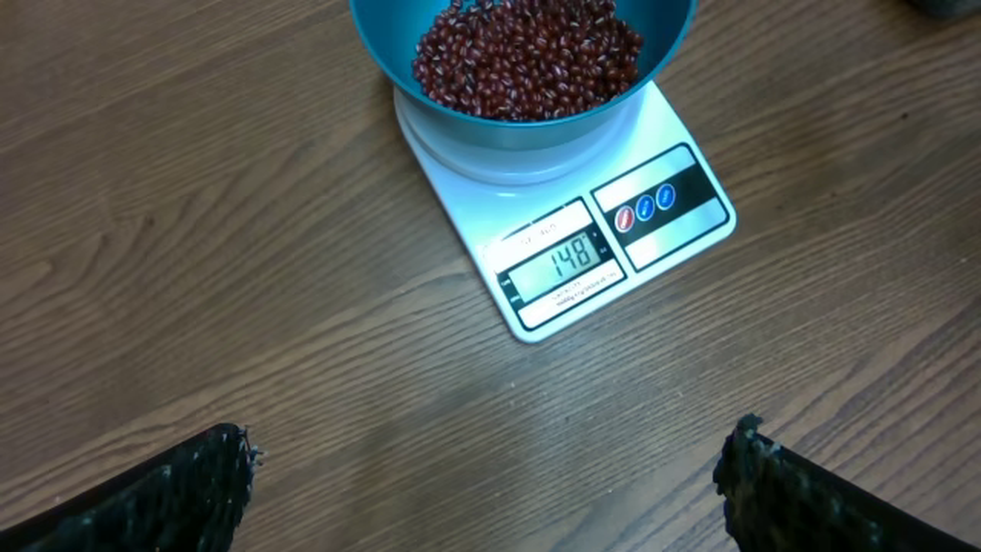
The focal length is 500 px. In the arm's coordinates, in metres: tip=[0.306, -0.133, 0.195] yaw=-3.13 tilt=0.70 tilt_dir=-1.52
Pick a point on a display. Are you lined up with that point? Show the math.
Display: pixel (570, 258)
Spot straight below the gripper: (499, 417)
Error right in the picture ≈ 0.041 m
Error up in the picture ≈ 0.091 m
Picture right, in the arm's axes = (cos(yaw), sin(yaw)) = (cos(-3.13), sin(-3.13)) = (-1.000, -0.012)
Picture up, in the arm's axes = (-sin(yaw), cos(yaw)) = (0.012, -1.000)
Move = error right * picture right + error up * picture up = 0.041 * (-1.000, -0.012) + 0.091 * (0.012, -1.000) = (-0.040, -0.091) m
Target = tip + move = (0.306, -0.133) + (-0.040, -0.091) = (0.266, -0.224) m
Length of the move = sqrt((-0.040)^2 + (-0.091)^2) = 0.099 m
Lined up (within 0.02 m)? 0.099 >= 0.02, so no
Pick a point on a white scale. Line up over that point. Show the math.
White scale: pixel (584, 213)
Spot straight below the gripper: (499, 417)
Error right in the picture ≈ 0.049 m
Error up in the picture ≈ 0.116 m
Picture right, in the arm's axes = (cos(yaw), sin(yaw)) = (cos(-3.13), sin(-3.13)) = (-1.000, -0.012)
Picture up, in the arm's axes = (-sin(yaw), cos(yaw)) = (0.012, -1.000)
Move = error right * picture right + error up * picture up = 0.049 * (-1.000, -0.012) + 0.116 * (0.012, -1.000) = (-0.048, -0.117) m
Target = tip + move = (0.306, -0.133) + (-0.048, -0.117) = (0.258, -0.250) m
Length of the move = sqrt((-0.048)^2 + (-0.117)^2) = 0.126 m
Lined up already (within 0.02 m)? 0.126 >= 0.02, so no
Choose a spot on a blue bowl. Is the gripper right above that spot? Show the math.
Blue bowl: pixel (393, 22)
Spot straight below the gripper: (499, 417)
Error right in the picture ≈ -0.059 m
Error up in the picture ≈ 0.206 m
Picture right, in the arm's axes = (cos(yaw), sin(yaw)) = (cos(-3.13), sin(-3.13)) = (-1.000, -0.012)
Picture up, in the arm's axes = (-sin(yaw), cos(yaw)) = (0.012, -1.000)
Move = error right * picture right + error up * picture up = -0.059 * (-1.000, -0.012) + 0.206 * (0.012, -1.000) = (0.061, -0.205) m
Target = tip + move = (0.306, -0.133) + (0.061, -0.205) = (0.367, -0.338) m
Length of the move = sqrt(0.061^2 + (-0.205)^2) = 0.214 m
Lined up (within 0.02 m)? 0.214 >= 0.02, so no
